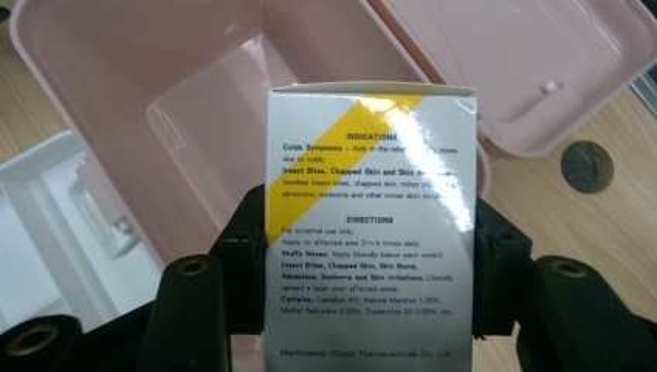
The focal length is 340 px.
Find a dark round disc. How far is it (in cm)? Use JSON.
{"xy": [586, 165], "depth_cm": 30.6}
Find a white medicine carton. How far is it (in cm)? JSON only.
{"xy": [369, 225], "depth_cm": 7.6}
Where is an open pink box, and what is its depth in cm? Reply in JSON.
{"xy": [192, 101], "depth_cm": 29.1}
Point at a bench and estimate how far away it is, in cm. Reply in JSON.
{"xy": [612, 225], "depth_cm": 29.3}
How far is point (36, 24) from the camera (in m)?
0.171
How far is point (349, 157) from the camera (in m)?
0.076
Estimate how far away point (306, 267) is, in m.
0.076
